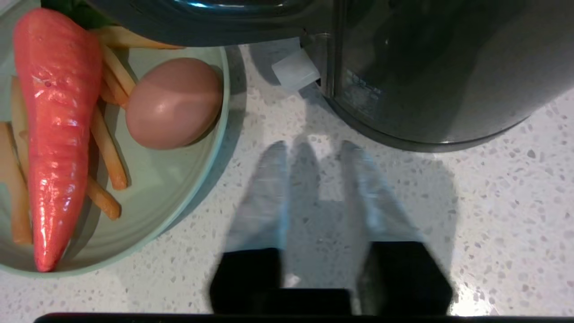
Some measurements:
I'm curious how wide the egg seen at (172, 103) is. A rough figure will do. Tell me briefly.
Maybe 2 inches.
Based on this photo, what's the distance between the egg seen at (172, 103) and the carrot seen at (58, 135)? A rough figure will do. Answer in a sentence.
They're about 3 inches apart.
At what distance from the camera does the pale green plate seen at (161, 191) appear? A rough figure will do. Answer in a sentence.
The camera is 7 inches from the pale green plate seen at (161, 191).
